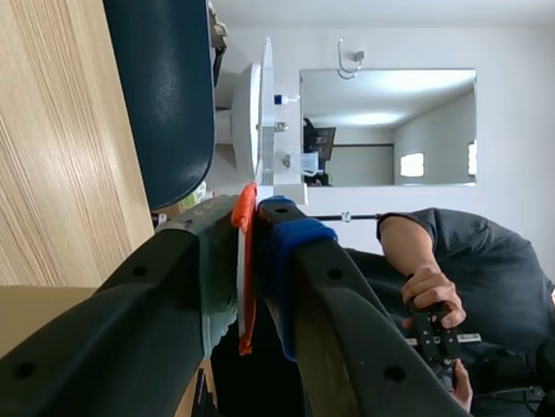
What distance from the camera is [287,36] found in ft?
8.526

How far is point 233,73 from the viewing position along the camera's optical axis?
99.76 inches

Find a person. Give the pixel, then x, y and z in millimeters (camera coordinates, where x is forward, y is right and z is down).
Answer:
[498,284], at (999, 449, 155)

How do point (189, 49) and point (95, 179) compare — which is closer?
point (95, 179)

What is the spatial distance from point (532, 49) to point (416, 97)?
635 mm

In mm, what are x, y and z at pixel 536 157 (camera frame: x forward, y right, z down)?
(2541, 1353, -264)

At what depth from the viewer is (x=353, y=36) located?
2580 millimetres

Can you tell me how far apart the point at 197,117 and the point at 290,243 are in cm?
50.9

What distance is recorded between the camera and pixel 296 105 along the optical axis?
2576 mm

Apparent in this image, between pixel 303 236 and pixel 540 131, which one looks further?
pixel 540 131

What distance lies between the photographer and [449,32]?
8.326 ft

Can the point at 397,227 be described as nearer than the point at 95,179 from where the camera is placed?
No

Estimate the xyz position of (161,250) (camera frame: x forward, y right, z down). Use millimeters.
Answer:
(95, -22, 8)

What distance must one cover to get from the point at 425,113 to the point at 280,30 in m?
0.973

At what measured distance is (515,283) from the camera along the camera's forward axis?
1.002 m

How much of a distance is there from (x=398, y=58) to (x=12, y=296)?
8.600 feet

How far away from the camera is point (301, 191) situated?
7.658 ft

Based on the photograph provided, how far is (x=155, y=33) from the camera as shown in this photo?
514 millimetres
